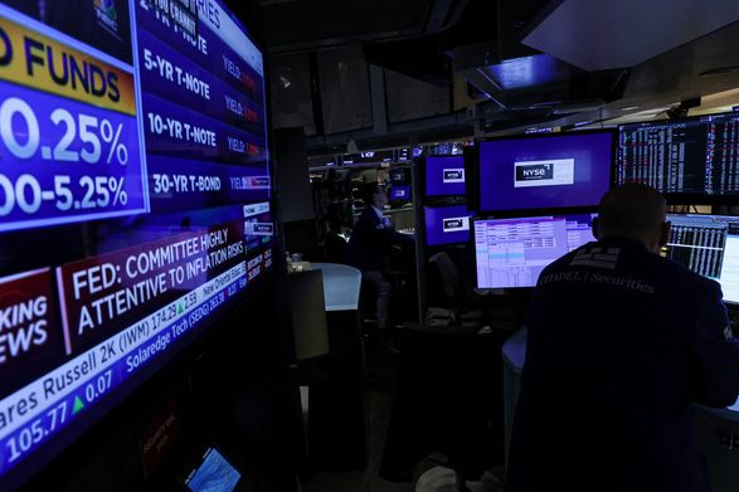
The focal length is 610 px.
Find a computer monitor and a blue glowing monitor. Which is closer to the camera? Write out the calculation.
Computer monitor: at (724, 156), depth ≈ 169.3 cm
Blue glowing monitor: at (525, 247), depth ≈ 210.4 cm
Compare the depths: 169.3 < 210.4
Closer: computer monitor
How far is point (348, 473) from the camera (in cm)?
225.2
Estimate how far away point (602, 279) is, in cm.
121.7
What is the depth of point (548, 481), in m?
1.27
